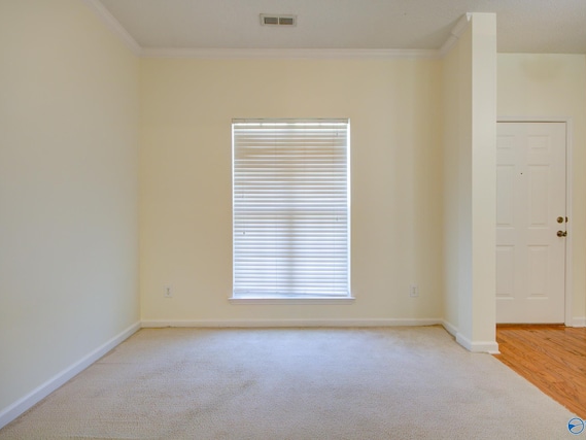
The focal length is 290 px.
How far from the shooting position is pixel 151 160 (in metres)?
2.95

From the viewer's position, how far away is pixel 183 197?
9.67 ft

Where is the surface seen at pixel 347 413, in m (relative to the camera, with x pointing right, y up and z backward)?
(0.31, -1.08, -1.63)

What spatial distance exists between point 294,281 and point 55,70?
8.12 ft

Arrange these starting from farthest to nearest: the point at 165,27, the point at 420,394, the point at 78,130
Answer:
1. the point at 165,27
2. the point at 78,130
3. the point at 420,394

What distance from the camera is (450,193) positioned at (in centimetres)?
271

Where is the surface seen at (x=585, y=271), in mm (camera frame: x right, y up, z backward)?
(2985, -524, -2905)

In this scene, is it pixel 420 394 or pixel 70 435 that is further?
pixel 420 394

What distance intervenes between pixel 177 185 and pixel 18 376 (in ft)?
5.88

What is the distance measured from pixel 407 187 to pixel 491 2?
1.56m

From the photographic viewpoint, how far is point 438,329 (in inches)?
111

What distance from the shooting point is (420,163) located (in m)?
2.90

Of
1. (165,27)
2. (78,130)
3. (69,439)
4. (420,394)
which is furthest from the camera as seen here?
(165,27)

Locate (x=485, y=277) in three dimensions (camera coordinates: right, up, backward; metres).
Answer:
(1.58, -0.47, -2.35)

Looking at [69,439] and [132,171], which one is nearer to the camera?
[69,439]

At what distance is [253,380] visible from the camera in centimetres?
199

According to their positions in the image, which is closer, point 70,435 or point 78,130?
point 70,435

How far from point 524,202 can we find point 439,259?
107 cm

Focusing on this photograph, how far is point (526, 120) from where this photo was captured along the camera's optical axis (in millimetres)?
2909

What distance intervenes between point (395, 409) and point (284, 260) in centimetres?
165

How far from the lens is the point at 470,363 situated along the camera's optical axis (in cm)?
217

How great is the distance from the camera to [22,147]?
5.67 ft

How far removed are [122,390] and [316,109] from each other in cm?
276
